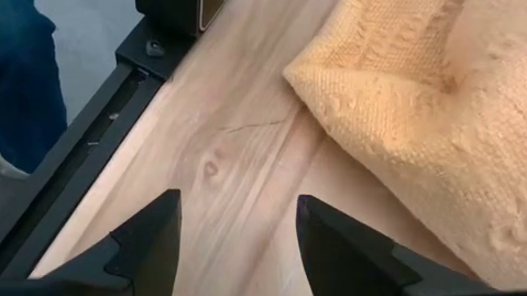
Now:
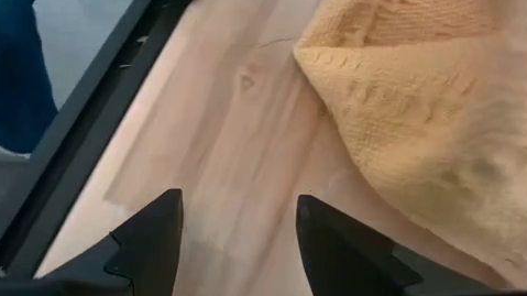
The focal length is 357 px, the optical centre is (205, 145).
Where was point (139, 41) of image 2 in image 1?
[110, 118]
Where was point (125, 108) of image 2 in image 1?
[86, 189]
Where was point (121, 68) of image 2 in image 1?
[89, 146]
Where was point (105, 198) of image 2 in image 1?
hidden
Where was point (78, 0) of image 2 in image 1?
[102, 26]
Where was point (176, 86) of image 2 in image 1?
[139, 168]
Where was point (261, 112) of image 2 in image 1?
[222, 201]
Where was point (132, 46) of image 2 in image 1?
[102, 125]
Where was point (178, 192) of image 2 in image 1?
on the gripper
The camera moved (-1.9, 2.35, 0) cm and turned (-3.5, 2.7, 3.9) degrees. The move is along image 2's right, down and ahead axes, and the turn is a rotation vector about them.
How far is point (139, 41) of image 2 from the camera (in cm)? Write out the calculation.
Same point in image 1: (110, 118)
Lens distortion: small
With the camera's turn undone = (110, 118) rotated by (3.5, -2.7, -3.9) degrees = (89, 103)
Parallax in y = 103 - 41 = 62 px
Pixels from centre = 103 - 145 = -42 px
Depth = (focal length * move down - pixels from centre * move ahead) / parallax = (357 * 2.35 - (-42) * 0) / 62 = (838.95 - 0) / 62 = 838.95 / 62 = 13.5 cm
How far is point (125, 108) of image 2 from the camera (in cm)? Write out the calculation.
Same point in image 1: (86, 189)
Lens distortion: small
With the camera's turn undone = (86, 189) rotated by (3.5, -2.7, -3.9) degrees = (70, 176)
Parallax in y = 176 - 108 = 68 px
Pixels from centre = 176 - 145 = 31 px
Depth = (focal length * move down - pixels from centre * move ahead) / parallax = (357 * 2.35 - 31 * 0) / 68 = (838.95 - 0) / 68 = 838.95 / 68 = 12.3 cm
